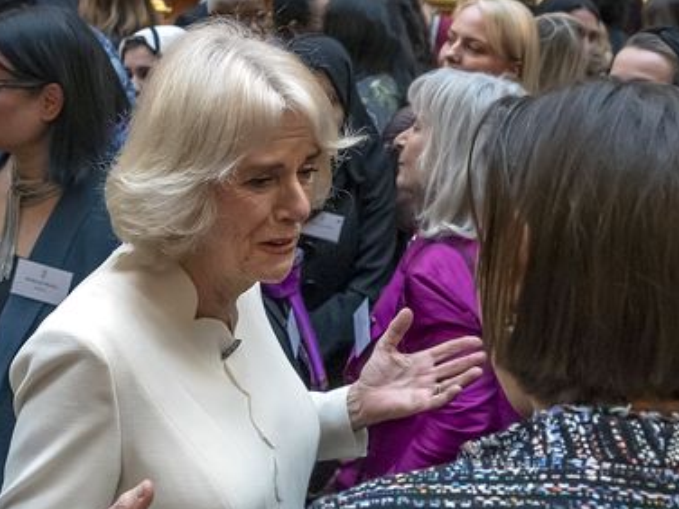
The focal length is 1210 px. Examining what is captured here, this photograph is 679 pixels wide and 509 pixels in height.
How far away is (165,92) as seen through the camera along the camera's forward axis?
190 centimetres

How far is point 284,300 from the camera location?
3.24m

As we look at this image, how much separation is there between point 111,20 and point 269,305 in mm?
3191

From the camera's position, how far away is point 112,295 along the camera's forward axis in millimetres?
1831

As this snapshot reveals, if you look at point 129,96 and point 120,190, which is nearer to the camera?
point 120,190

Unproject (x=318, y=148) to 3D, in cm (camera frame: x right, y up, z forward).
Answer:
(-4, 18, 203)

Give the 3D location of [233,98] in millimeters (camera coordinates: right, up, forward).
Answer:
(-163, 240, 1866)

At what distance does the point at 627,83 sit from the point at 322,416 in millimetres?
1199

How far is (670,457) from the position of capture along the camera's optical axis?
1.05m

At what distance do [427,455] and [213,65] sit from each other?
111 cm

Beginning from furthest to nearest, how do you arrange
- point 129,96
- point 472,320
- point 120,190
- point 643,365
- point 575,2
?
point 575,2, point 129,96, point 472,320, point 120,190, point 643,365

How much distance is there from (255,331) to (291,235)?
0.23 m

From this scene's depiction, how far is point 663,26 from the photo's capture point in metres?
5.00

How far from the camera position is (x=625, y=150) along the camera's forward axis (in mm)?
1105

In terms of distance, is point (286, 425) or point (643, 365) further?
point (286, 425)

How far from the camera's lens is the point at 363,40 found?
16.0 ft

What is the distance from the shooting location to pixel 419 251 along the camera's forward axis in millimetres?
2777

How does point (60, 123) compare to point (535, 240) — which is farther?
point (60, 123)

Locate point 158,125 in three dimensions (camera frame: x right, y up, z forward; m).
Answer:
(-0.28, 0.20, 1.89)

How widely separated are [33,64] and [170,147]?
1202 millimetres

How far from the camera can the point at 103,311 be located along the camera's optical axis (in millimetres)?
1791

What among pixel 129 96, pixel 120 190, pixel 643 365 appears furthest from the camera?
pixel 129 96

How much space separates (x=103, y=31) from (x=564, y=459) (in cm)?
525
